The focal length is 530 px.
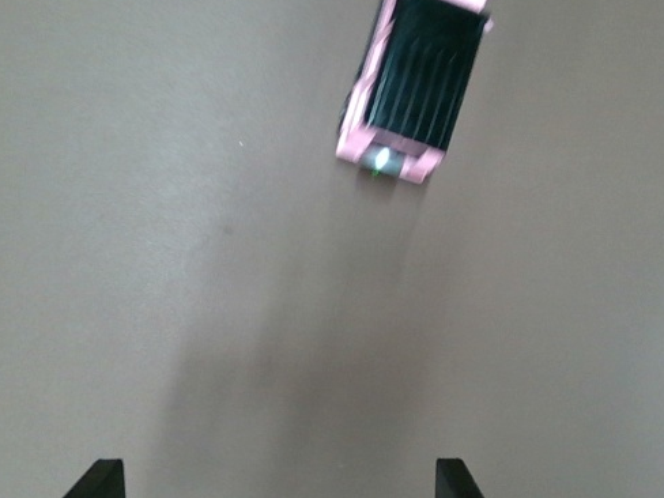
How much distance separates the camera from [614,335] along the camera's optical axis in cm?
30.9

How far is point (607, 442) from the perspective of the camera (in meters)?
0.31

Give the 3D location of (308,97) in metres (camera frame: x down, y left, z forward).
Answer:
(-0.080, 0.013, 0.281)

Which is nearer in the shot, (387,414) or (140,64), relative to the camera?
(140,64)

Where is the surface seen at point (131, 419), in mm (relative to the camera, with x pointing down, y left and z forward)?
(90, 106, 270)

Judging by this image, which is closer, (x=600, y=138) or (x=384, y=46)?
(x=384, y=46)

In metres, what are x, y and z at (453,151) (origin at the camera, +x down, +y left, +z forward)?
(-0.053, -0.066, 0.293)

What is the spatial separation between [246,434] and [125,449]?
0.209 feet

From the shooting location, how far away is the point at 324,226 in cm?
28.4

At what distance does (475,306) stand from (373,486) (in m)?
0.12

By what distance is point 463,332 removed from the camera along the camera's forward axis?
0.971ft

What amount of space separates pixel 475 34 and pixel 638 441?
0.824 feet

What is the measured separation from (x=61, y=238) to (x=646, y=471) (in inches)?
14.07

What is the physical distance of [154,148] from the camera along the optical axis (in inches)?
10.62

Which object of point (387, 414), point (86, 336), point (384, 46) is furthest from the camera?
point (387, 414)

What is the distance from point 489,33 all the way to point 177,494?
0.991 ft

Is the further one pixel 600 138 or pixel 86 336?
pixel 600 138

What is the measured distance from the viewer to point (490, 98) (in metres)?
0.30

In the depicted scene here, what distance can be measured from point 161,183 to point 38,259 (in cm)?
7.3

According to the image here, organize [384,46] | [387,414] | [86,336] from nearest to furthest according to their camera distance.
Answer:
[384,46] → [86,336] → [387,414]

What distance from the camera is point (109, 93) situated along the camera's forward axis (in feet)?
0.87

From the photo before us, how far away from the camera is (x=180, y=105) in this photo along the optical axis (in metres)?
0.27

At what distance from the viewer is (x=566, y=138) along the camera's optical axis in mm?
303
